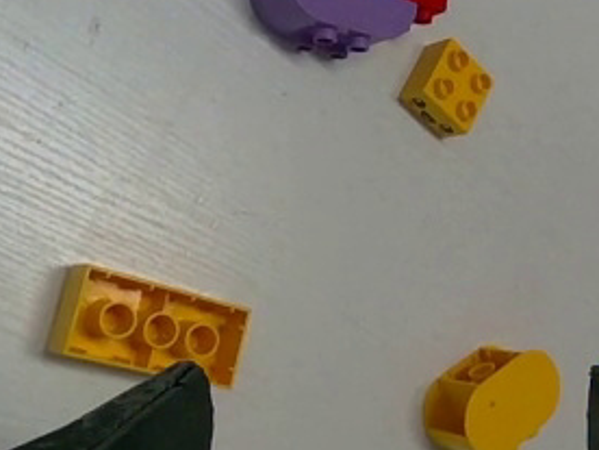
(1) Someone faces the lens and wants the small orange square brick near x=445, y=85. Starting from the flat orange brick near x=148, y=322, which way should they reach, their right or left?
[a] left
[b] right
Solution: [a]
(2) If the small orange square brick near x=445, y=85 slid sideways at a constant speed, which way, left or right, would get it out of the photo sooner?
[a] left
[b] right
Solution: [b]
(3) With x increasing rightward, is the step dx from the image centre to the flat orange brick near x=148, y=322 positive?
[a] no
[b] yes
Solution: [a]
